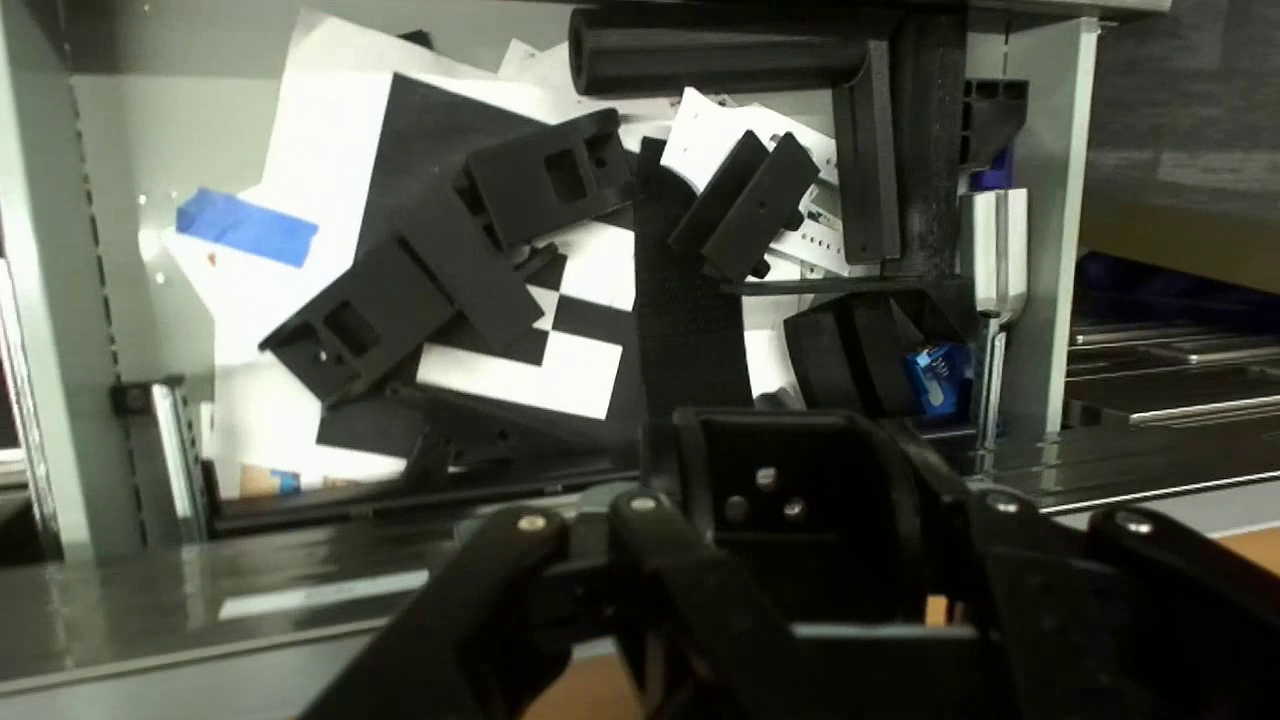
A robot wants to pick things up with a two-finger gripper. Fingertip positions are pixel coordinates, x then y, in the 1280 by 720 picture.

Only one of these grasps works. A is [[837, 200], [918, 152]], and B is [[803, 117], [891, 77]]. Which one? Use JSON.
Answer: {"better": "A", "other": "slips"}

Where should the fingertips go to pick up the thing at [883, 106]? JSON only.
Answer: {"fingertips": [[853, 178], [904, 173]]}

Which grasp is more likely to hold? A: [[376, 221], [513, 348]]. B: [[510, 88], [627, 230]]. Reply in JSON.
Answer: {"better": "A", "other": "off_balance"}

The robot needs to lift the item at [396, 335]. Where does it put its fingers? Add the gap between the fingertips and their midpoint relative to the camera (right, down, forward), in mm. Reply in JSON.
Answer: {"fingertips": [[407, 194], [531, 332]], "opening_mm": 90, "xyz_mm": [-86, -49, 366]}

